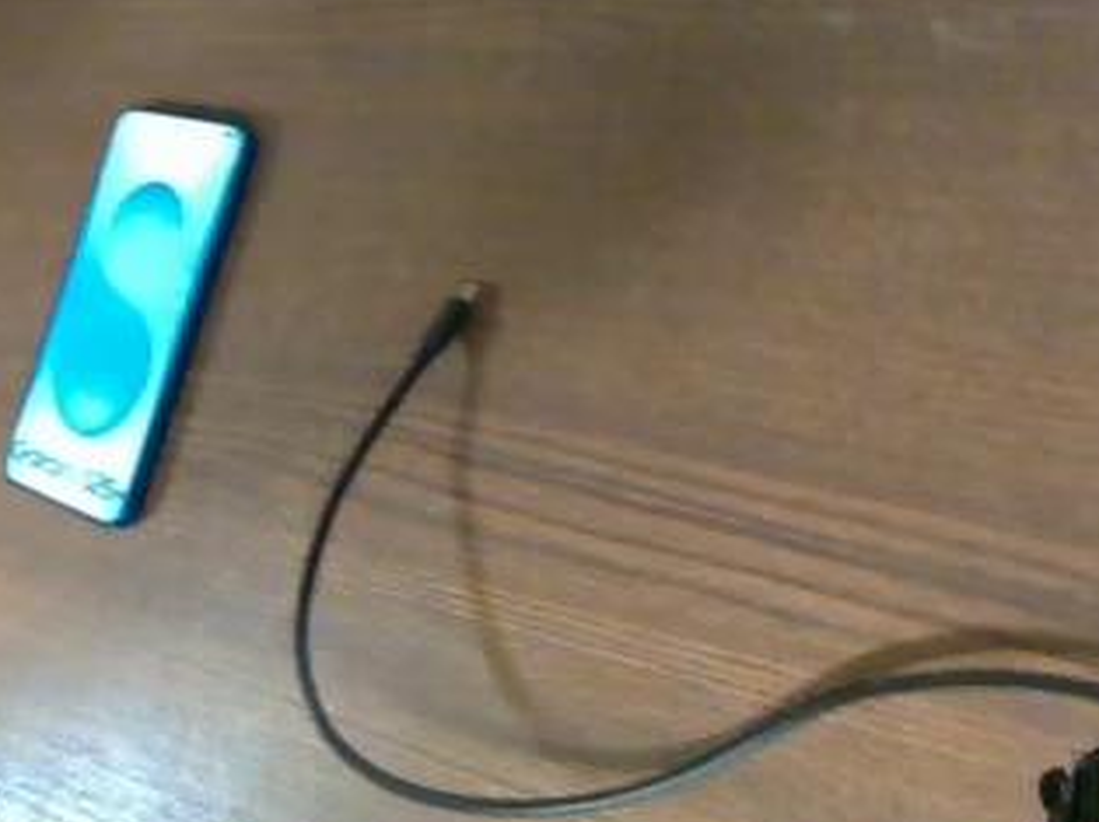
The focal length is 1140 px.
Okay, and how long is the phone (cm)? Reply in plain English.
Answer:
close to 16.1 centimetres
